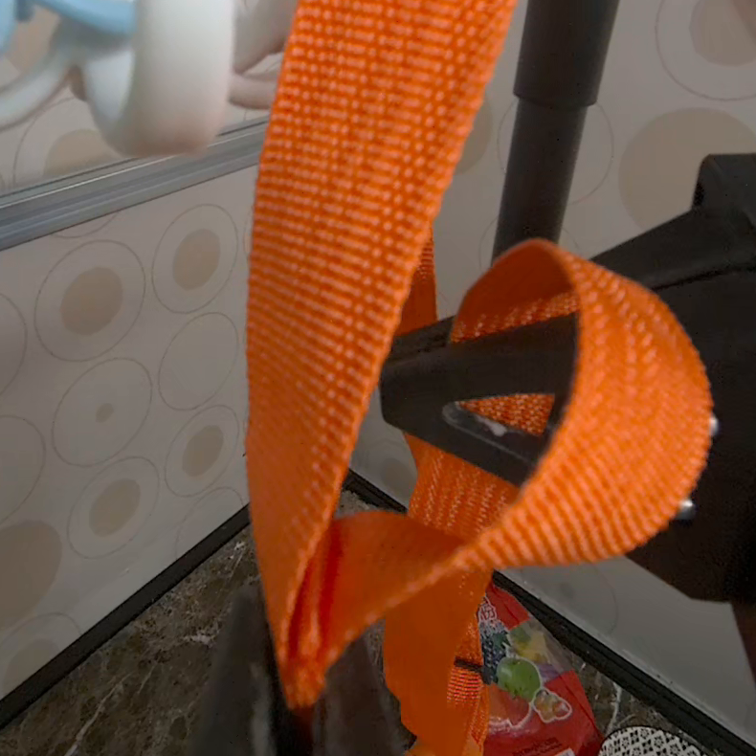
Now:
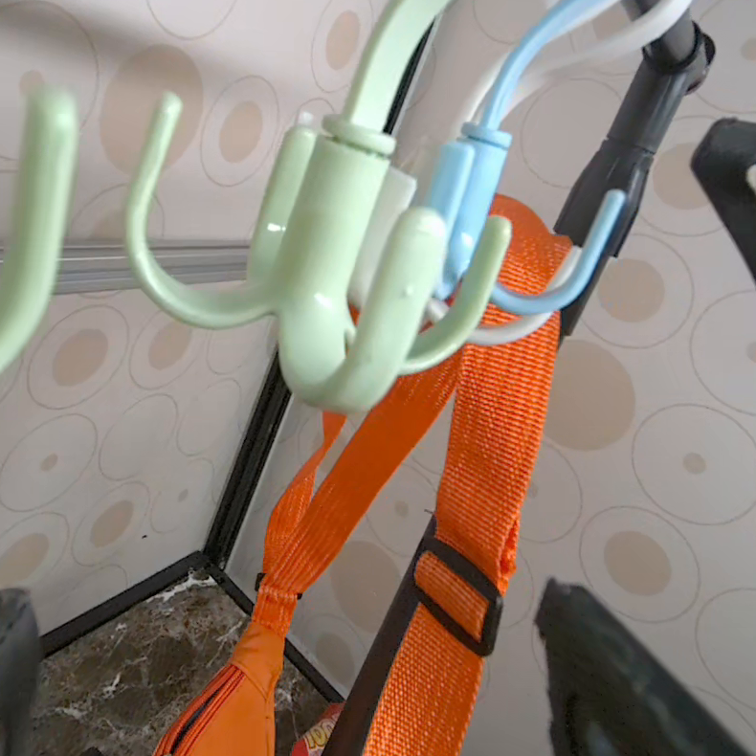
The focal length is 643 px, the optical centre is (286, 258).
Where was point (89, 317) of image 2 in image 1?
[86, 256]
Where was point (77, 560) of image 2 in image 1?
[178, 493]
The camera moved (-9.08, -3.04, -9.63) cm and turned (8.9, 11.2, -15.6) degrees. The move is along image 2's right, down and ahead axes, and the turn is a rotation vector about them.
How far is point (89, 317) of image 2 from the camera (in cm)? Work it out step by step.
Same point in image 1: (86, 256)
Lens distortion: small
Without the rotation = (86, 256) rotated by (-8.9, -11.2, 15.6) degrees = (-68, 283)
Disparity in x = -68 − 89 = -157 px
Pixels from centre = -68 − 286 = -354 px
Depth = (focal length × move right − pixels from centre × move ahead) / disparity = (643 × (-9.08) − (-354) × (-9.63)) / (-157) = (-5838.44 − 3409.02) / (-157) = -9247.46 / (-157) = 58.9 cm
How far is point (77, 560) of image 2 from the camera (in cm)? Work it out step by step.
Same point in image 1: (178, 493)
Lens distortion: small, but non-square pixels can throw off triangulation
Depth ≈ 72.2 cm
